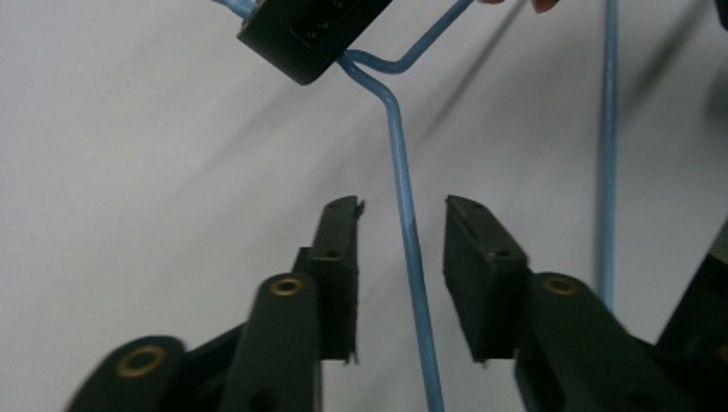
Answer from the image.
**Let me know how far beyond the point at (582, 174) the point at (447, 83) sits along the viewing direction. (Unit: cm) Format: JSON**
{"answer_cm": 2.4}

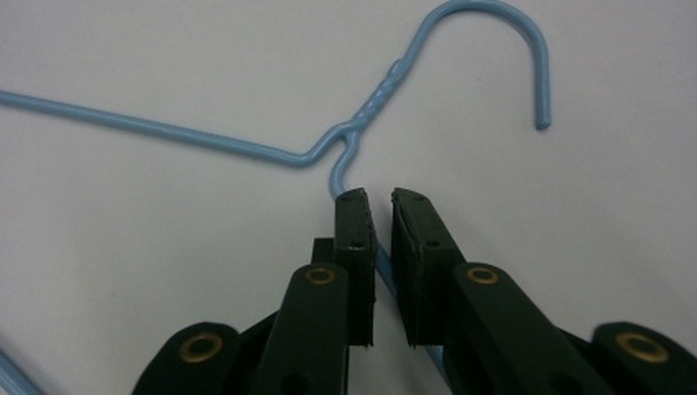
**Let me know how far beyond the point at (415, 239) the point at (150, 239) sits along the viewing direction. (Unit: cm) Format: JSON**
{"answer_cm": 3.5}

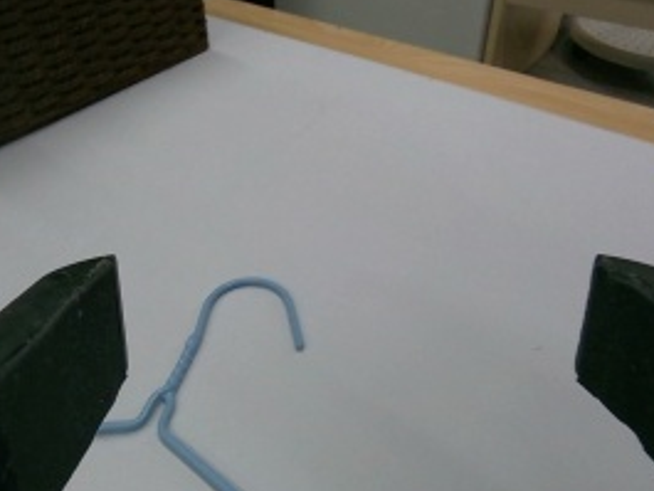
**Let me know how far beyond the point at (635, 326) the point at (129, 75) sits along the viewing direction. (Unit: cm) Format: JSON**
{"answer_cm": 37.7}

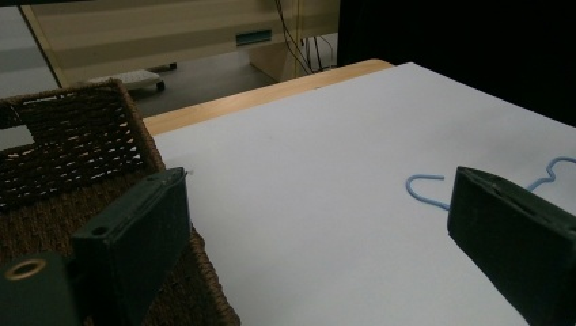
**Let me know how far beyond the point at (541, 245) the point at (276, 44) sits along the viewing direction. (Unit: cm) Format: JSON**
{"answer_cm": 170.9}

